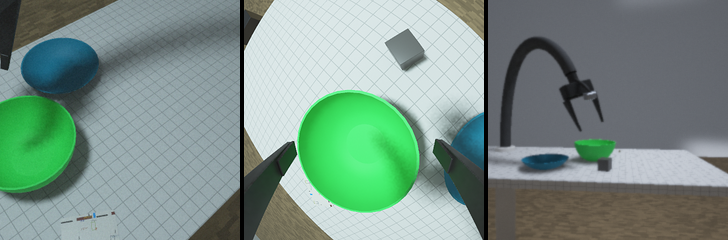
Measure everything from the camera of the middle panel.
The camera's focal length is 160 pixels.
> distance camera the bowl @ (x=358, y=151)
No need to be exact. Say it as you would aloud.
Two hundred fifty-nine millimetres.
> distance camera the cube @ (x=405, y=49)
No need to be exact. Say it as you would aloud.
One hundred eighty-two millimetres.
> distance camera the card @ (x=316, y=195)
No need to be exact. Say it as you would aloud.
Three hundred eleven millimetres.
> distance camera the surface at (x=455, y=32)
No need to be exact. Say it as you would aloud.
One hundred eighty-eight millimetres.
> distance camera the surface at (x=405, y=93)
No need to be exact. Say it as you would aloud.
Two hundred twenty-seven millimetres.
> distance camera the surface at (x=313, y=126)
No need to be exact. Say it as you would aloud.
Two hundred twenty-nine millimetres.
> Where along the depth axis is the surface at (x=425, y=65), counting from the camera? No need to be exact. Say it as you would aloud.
Two hundred twelve millimetres.
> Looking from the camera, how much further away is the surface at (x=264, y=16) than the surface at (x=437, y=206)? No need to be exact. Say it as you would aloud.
Seventy-seven millimetres.
